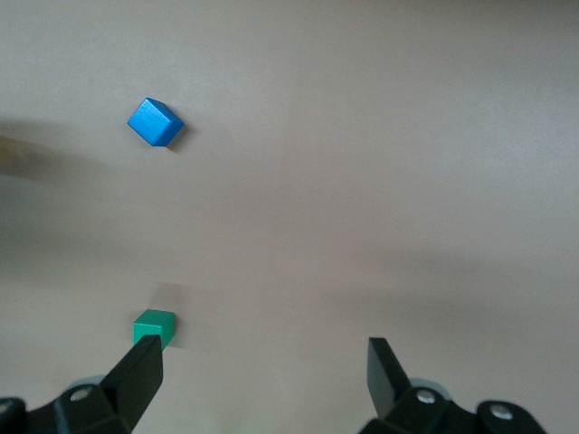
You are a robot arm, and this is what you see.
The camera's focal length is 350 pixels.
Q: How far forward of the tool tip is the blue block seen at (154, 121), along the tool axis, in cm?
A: Looks like 35.5 centimetres.
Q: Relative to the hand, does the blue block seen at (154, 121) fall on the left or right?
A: Left for the blue block seen at (154, 121).
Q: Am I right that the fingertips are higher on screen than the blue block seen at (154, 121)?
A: No.
